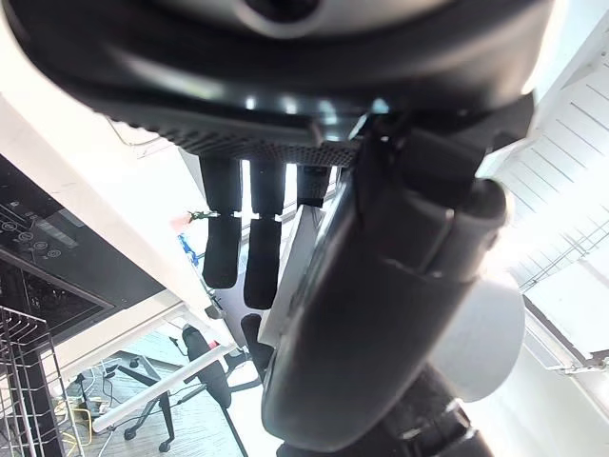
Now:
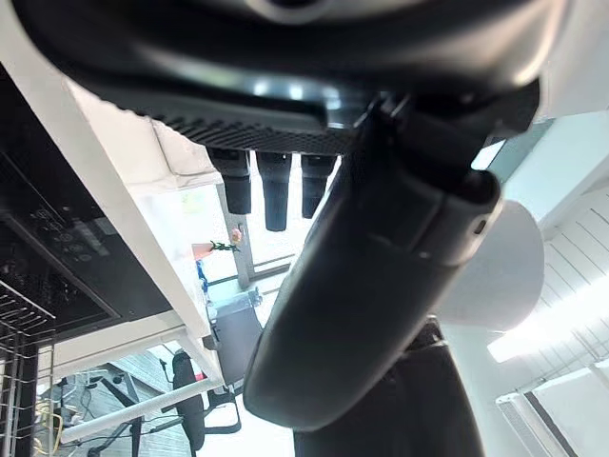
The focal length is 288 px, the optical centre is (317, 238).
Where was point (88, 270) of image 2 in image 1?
[63, 267]
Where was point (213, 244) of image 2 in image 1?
[191, 214]
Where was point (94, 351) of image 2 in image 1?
[99, 345]
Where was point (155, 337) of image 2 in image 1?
[157, 318]
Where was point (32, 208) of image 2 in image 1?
out of view
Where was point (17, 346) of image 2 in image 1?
[15, 357]
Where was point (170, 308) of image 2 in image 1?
[163, 288]
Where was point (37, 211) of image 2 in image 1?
out of view
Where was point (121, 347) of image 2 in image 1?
[125, 334]
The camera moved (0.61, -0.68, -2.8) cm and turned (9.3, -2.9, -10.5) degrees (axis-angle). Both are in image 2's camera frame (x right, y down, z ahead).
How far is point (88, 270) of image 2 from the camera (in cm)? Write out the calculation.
Same point in image 1: (63, 267)
Lens distortion: small
Without the rotation = (63, 267) rotated by (-9.3, 2.9, 10.5) degrees = (79, 268)
Shift in x = 79 - 88 = -9 px, too small to triangulate
Estimated depth ≈ 53.4 cm
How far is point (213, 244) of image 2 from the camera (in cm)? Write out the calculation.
Same point in image 1: (191, 214)
Lens distortion: small
Without the rotation = (191, 214) rotated by (-9.3, 2.9, 10.5) degrees = (211, 240)
Shift in y = 240 - 244 = -4 px, too small to triangulate
Estimated depth ≈ 116.9 cm
